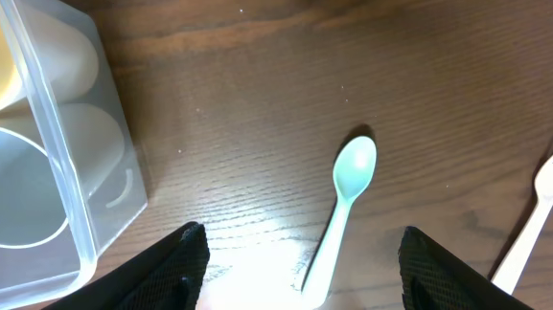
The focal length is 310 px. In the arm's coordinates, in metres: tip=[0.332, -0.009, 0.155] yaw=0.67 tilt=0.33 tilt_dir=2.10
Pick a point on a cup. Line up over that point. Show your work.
Cup: at (30, 214)
Going straight down, the gripper lands at: (290, 158)
Error right in the image ~ -0.158 m
Error up in the image ~ -0.022 m
Image right, in the arm's axes = (cos(yaw), sin(yaw)) = (cos(0.67), sin(0.67)) = (0.784, 0.621)
Image up, in the arm's axes = (-sin(yaw), cos(yaw)) = (-0.621, 0.784)
Move = error right * image right + error up * image up = -0.158 * (0.784, 0.621) + (-0.022) * (-0.621, 0.784) = (-0.110, -0.115) m
Goal = tip + move = (0.332, -0.009) + (-0.110, -0.115) = (0.222, -0.124) m
Distance to move = sqrt((-0.110)**2 + (-0.115)**2) = 0.159 m
Lined up before moving (within 0.02 m)? 0.159 >= 0.02, so no
